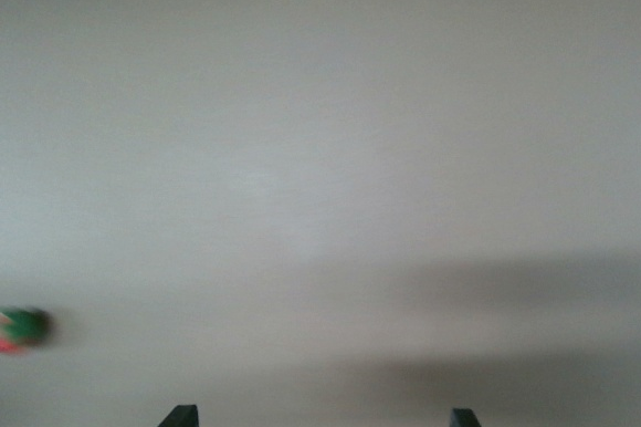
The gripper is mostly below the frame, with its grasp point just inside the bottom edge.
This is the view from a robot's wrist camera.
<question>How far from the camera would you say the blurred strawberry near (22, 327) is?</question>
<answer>0.306 m</answer>
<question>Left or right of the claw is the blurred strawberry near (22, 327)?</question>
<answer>left</answer>
